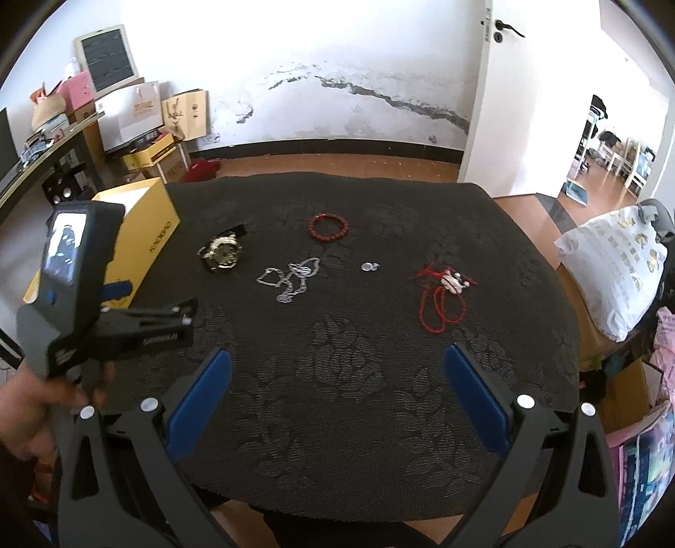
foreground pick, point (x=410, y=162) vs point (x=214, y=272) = point (x=214, y=272)
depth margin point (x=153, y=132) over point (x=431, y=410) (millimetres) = 826
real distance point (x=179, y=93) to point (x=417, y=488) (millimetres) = 2050
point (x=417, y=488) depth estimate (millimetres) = 175
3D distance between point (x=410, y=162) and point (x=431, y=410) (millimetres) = 1568
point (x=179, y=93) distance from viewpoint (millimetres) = 1139
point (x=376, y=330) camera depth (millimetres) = 291
